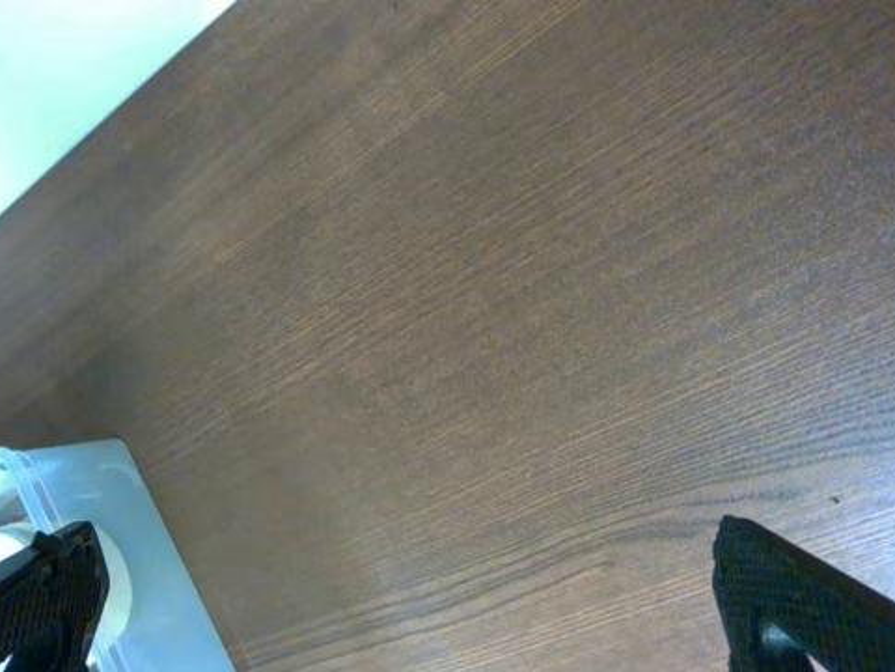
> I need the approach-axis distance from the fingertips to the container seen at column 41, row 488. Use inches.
approx. 8.4 in
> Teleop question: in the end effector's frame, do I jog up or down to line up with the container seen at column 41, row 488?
down
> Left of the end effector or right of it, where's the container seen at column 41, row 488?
left
